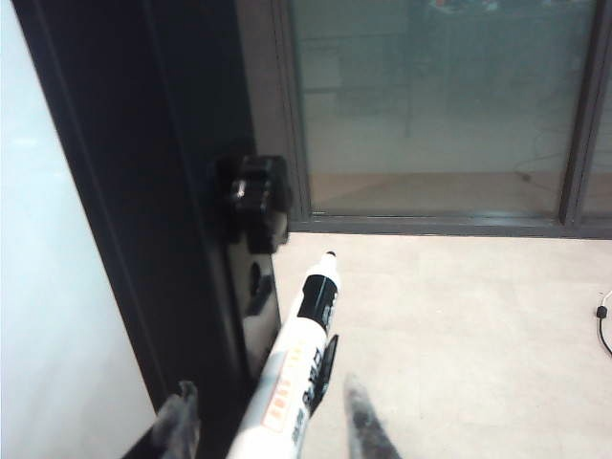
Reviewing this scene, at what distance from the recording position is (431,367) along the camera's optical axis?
4.037 ft

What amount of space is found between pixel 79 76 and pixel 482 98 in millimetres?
1735

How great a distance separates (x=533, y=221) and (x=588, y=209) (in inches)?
8.01

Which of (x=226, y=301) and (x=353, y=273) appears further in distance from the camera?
(x=353, y=273)

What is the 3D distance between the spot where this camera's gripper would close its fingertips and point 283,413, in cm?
0.6

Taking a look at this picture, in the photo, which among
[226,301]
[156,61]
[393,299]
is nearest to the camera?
[156,61]

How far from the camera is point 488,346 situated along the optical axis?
128.4cm

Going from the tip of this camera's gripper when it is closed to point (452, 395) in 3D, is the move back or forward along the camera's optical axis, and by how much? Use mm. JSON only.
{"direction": "forward", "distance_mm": 1045}

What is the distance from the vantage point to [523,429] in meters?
1.036

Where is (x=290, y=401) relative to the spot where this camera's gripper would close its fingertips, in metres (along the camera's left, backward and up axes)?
(-0.004, -0.005, -0.003)

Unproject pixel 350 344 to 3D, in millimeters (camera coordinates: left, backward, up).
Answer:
(-120, -1340, -359)

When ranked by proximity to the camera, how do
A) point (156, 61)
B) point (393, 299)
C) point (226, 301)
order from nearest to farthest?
point (156, 61), point (226, 301), point (393, 299)

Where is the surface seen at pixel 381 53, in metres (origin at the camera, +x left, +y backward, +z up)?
(-0.254, -1.593, 0.639)

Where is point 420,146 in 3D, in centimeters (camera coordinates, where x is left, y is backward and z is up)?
(-43.3, -173.4, 32.4)

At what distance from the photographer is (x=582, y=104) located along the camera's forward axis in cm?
154.0

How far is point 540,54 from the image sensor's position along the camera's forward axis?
1.504 m

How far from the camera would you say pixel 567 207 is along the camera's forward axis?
1725mm

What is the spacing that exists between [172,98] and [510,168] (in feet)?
6.044

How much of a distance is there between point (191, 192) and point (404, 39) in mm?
1659

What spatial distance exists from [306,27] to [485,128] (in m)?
0.769

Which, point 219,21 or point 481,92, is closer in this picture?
point 219,21

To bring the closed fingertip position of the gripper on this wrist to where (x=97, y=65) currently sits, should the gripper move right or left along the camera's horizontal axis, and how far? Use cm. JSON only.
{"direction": "left", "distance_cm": 2.6}

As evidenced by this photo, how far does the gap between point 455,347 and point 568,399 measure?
0.994ft

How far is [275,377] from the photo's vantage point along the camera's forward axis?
10.8 centimetres

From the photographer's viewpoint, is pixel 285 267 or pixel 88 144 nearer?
pixel 88 144

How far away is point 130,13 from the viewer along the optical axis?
65mm

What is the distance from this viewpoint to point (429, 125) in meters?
1.688
